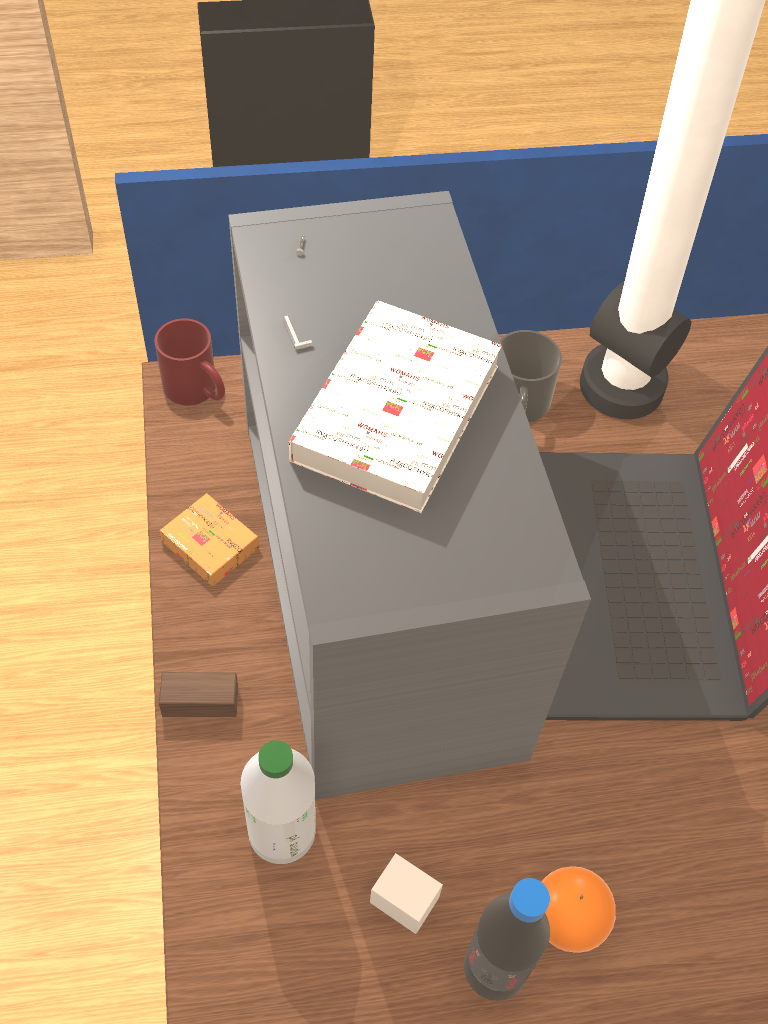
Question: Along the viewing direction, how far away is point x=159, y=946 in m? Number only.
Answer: 1.97

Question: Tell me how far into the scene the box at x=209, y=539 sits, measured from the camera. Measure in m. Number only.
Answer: 1.34

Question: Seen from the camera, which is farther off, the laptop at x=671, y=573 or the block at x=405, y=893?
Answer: laptop

